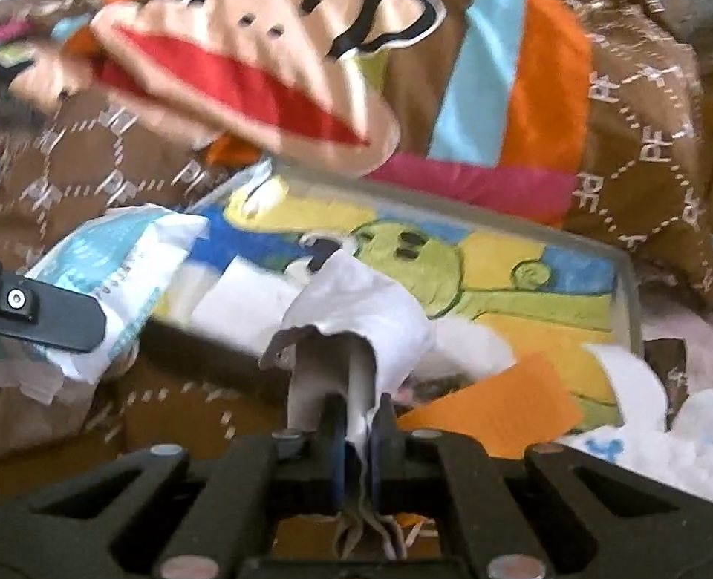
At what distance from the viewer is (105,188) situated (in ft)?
1.518

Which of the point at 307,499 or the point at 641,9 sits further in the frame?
the point at 641,9

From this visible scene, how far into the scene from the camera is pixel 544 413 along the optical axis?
0.742 ft

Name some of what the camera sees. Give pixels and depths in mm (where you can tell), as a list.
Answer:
- monkey-face plush cushion (272,60): 488 mm
- crumpled white-and-grey paper wad (354,312)

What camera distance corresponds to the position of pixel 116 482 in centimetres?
7.8

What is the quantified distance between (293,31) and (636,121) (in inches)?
13.00

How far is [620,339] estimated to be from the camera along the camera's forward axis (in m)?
0.381

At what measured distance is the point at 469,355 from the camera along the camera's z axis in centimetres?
28.1

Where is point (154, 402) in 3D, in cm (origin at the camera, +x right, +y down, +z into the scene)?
(-11.0, 6.2, 28.4)

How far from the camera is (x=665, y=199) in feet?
1.364

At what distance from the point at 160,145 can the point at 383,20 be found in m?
0.249

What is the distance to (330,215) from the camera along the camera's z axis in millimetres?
493

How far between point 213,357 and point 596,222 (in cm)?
33.3

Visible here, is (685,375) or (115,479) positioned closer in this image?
(115,479)

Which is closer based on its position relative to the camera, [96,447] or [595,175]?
[96,447]

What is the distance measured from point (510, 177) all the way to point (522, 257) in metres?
0.070

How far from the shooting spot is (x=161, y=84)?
0.474 m

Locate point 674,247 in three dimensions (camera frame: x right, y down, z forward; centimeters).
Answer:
(27.0, -3.5, 41.4)
